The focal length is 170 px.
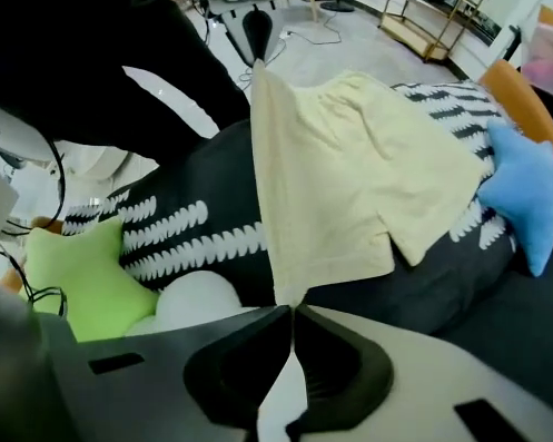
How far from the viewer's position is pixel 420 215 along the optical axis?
225mm

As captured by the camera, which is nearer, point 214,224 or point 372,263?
point 372,263

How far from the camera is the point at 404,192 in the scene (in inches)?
9.25

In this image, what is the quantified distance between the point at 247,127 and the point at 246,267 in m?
0.271

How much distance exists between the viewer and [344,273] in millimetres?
229

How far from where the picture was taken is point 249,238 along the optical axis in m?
0.277

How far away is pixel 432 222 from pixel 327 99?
0.299m

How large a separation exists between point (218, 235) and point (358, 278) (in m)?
0.243

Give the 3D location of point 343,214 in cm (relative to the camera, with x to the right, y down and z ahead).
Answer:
(9.7, -1.0, 23.3)

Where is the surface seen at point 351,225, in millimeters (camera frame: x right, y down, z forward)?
(108, 6, 228)

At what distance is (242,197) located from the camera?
292 mm

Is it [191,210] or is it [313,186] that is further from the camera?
[191,210]

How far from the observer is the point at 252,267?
0.880ft

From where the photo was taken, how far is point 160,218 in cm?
32.0

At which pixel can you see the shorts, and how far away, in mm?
(347,179), 241 mm

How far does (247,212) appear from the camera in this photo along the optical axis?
28.5 cm

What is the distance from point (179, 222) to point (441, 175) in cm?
51.3
